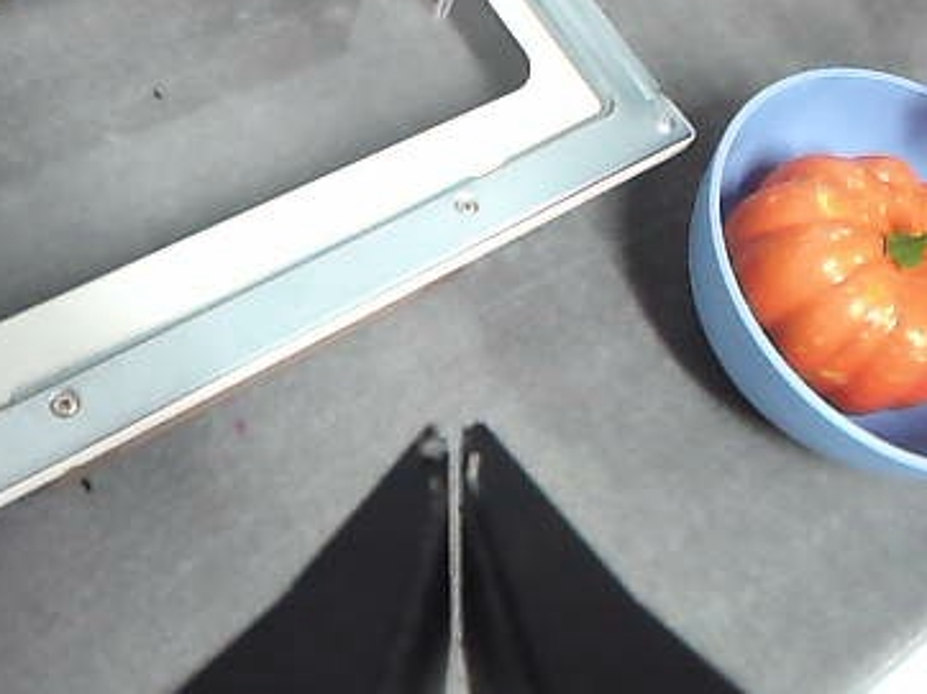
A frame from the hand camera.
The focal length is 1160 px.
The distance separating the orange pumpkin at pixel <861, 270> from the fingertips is 9.8 in.
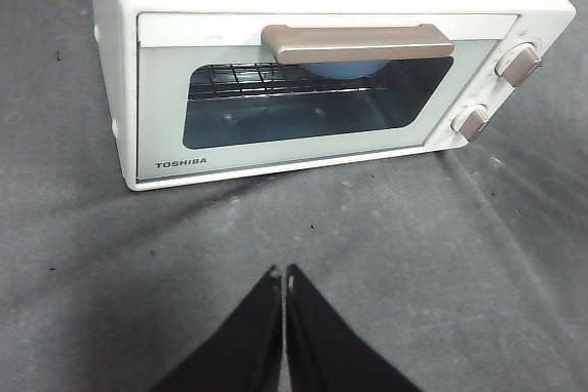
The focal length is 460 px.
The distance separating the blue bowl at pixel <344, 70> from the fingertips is 11.2 in.
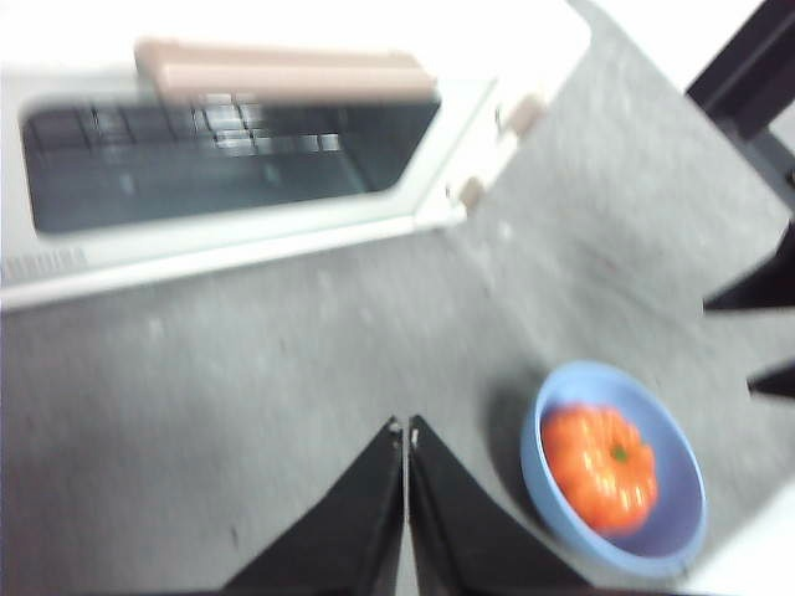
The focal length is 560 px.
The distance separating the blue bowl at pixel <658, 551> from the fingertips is 12.6 in.
